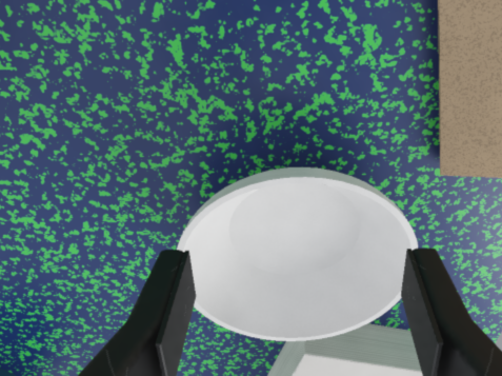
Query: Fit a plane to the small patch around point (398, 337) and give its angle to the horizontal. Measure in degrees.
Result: 90
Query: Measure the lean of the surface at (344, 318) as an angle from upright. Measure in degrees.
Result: 17
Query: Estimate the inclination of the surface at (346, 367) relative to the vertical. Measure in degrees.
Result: 89
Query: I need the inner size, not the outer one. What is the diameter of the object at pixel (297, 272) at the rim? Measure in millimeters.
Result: 97
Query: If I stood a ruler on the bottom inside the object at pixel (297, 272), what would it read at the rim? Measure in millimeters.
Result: 24
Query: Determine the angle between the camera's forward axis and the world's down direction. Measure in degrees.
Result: 39
